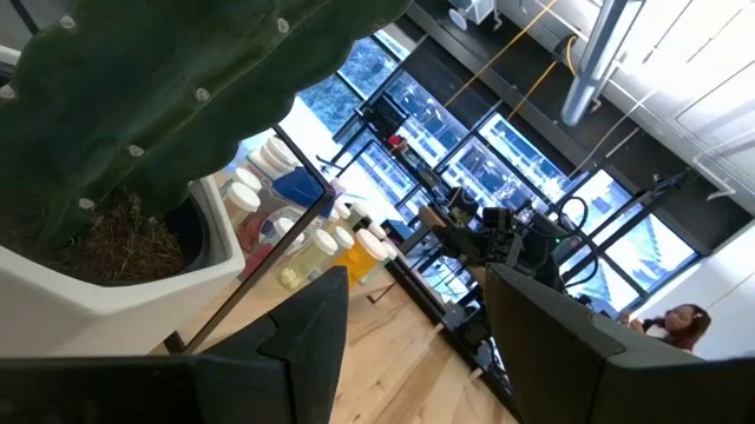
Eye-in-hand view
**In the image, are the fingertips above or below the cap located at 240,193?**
below

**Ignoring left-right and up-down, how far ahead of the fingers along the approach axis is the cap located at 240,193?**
18.1 cm

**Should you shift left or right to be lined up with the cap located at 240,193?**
left

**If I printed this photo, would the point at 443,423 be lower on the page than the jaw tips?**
yes

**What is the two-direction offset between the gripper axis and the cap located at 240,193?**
left: 11.8 cm, down: 2.8 cm

